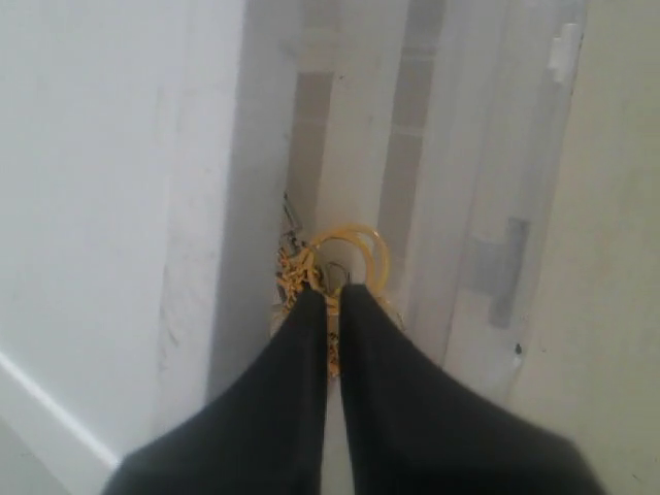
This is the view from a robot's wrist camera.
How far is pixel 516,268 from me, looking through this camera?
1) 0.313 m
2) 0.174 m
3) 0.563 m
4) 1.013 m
1
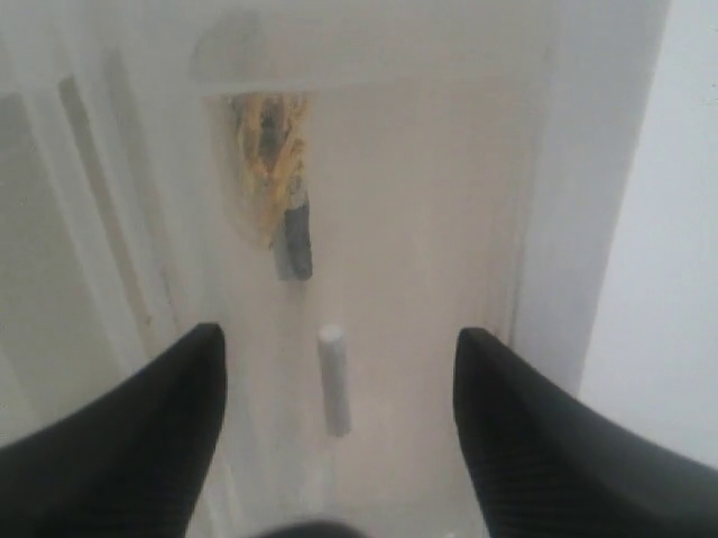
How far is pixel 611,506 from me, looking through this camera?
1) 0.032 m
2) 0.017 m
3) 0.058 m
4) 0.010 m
3
